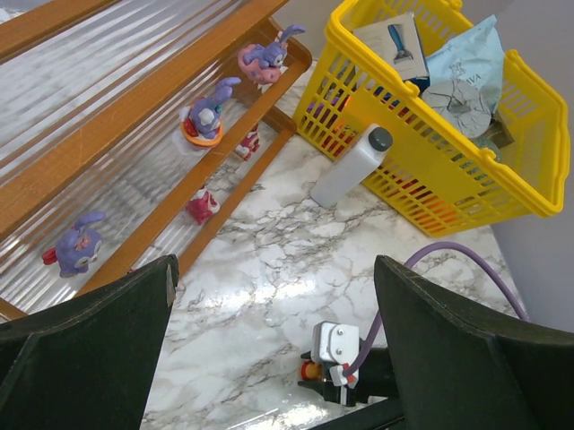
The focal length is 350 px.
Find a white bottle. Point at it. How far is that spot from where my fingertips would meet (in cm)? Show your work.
Where the fingertips would meet: pixel (274, 263), depth ≈ 14.9 cm
White bottle: pixel (352, 167), depth ≈ 53.6 cm
Ahead = object depth - fingertip depth = 53.6 - 14.9 = 38.7 cm
Right of the fingertips ≈ 10.2 cm
Down from the fingertips ≈ -9.8 cm
Total distance = √(ahead² + right² + down²) = √(38.7² + 10.2² + (-9.8)²) = 41.2 cm
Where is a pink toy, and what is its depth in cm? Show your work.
Location: (202, 207)
Edge pixels: (191, 215), (213, 196)
Apparent size = √((213 - 191)² + (215 - 196)²) = 29 px
Real size ≈ 4.2 cm
Depth = focal length × real size / apparent size = 350 × 4.2 / 29 = 50.7 cm
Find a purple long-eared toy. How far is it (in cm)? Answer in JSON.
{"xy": [76, 246], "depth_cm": 26.9}
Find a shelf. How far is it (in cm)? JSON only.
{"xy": [107, 81], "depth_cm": 26.0}
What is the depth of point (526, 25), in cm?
76.8
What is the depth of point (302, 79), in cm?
73.8
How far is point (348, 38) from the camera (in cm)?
46.7
